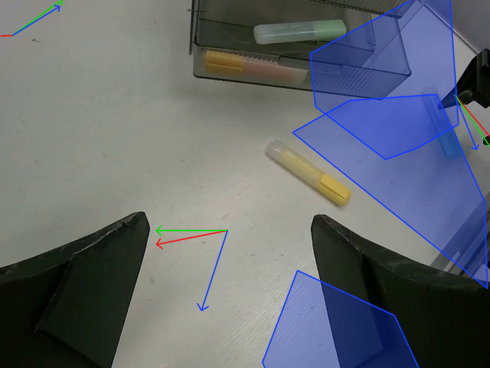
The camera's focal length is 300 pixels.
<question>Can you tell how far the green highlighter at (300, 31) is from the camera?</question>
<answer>36.2 cm</answer>
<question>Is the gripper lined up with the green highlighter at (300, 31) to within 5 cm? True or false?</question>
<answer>false</answer>
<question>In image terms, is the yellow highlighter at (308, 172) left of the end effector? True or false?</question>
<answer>false</answer>
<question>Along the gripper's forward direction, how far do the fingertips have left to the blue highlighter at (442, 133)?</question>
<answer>25.8 cm</answer>
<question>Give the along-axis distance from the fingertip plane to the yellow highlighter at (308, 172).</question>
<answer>16.9 cm</answer>
